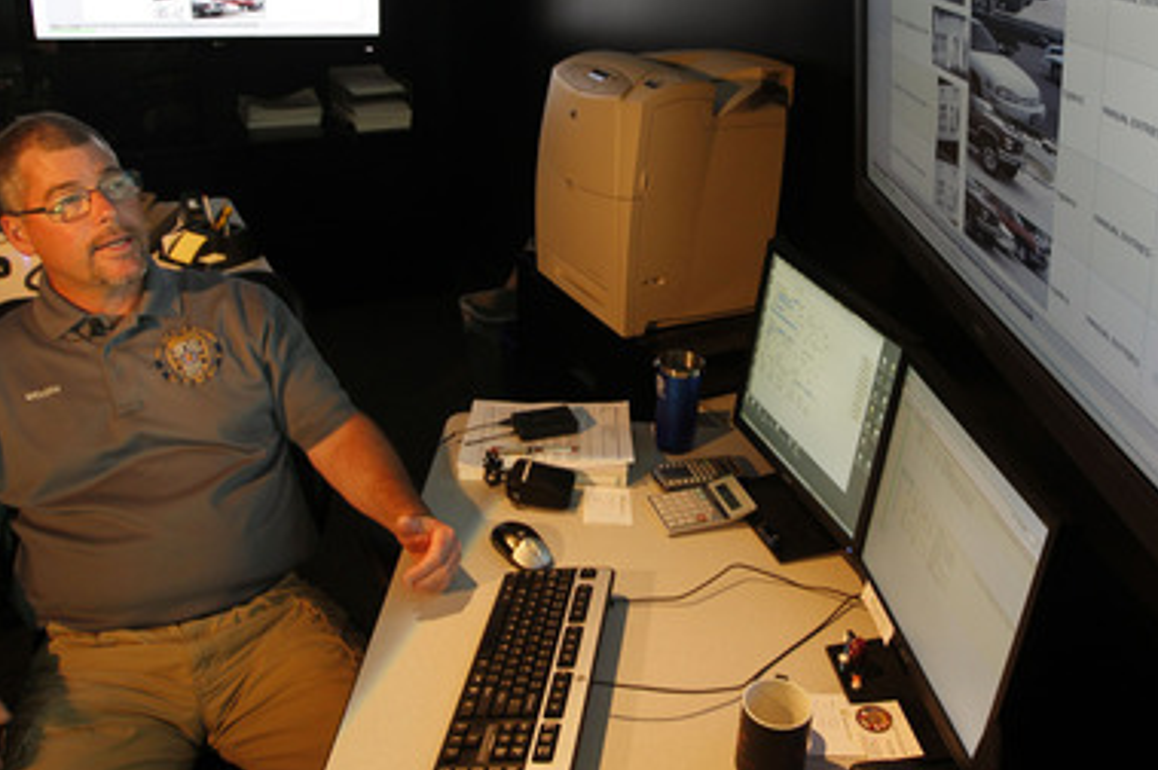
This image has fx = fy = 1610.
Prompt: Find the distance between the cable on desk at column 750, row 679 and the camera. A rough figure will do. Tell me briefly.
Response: It's roughly 2.0 m from the lens.

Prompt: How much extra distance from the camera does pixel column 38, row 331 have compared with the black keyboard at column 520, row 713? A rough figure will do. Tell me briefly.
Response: 0.4 m farther.

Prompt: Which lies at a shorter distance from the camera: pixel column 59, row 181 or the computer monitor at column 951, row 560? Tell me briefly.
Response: The computer monitor at column 951, row 560 is closest.

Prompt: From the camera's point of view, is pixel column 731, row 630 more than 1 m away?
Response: Yes

